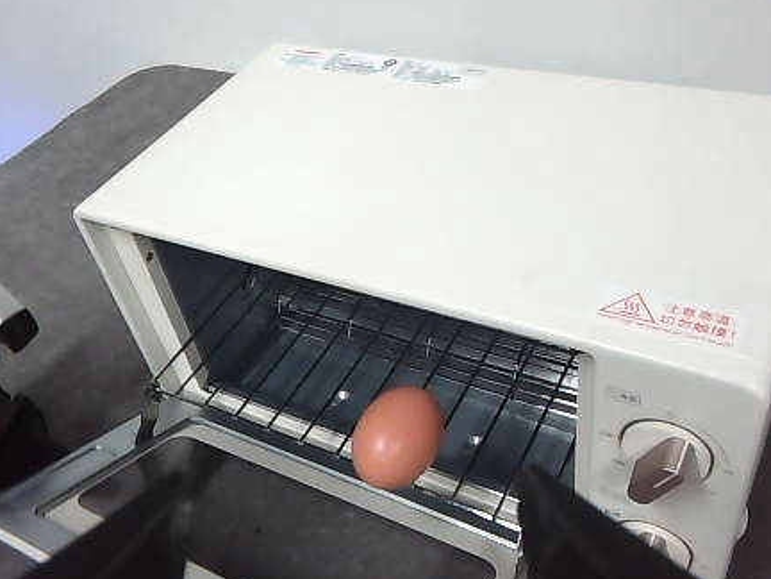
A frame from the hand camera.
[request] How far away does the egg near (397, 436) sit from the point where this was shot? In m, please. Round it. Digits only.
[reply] 0.43
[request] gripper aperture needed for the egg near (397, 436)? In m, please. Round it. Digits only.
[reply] 0.06
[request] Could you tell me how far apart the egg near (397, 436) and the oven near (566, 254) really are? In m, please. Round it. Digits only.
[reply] 0.14
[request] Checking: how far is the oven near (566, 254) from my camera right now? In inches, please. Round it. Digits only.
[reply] 14
